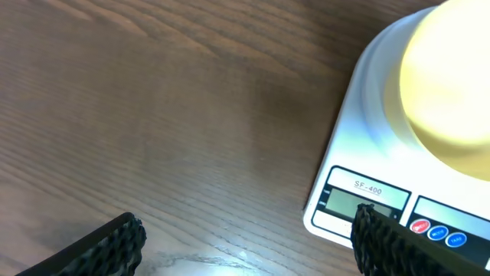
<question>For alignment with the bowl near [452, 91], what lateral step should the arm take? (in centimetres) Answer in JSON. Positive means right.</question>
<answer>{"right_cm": 16.0}</answer>
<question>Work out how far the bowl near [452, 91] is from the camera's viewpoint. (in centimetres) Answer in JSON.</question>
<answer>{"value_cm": 19.1}</answer>
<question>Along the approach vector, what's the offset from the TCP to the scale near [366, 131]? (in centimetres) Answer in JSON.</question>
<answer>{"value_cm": 11.9}</answer>
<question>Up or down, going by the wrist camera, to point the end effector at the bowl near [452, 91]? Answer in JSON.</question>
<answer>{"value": "up"}</answer>
